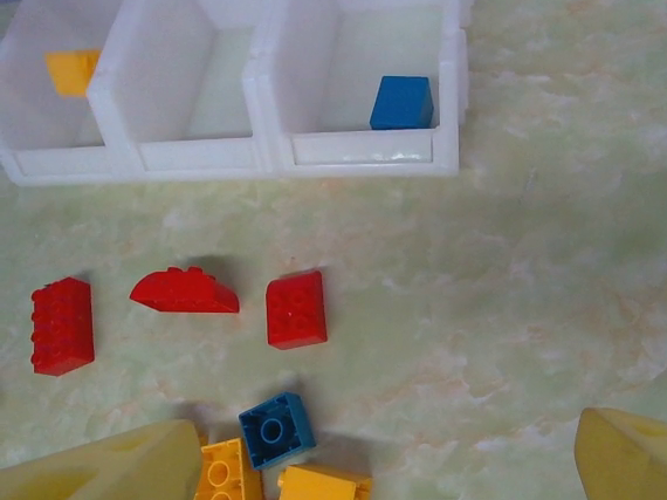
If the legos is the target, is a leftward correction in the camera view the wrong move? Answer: no
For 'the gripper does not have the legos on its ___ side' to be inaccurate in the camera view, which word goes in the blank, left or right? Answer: left
